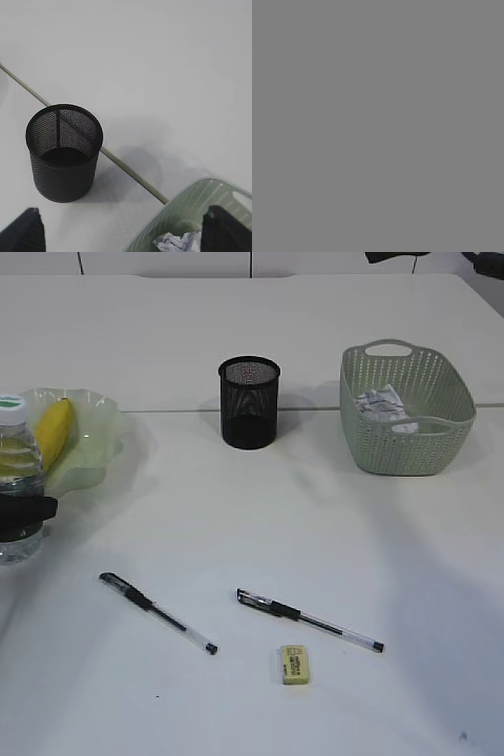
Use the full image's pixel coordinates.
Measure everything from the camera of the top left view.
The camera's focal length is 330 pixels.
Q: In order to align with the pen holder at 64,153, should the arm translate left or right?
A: left
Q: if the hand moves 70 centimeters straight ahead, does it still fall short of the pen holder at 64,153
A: no
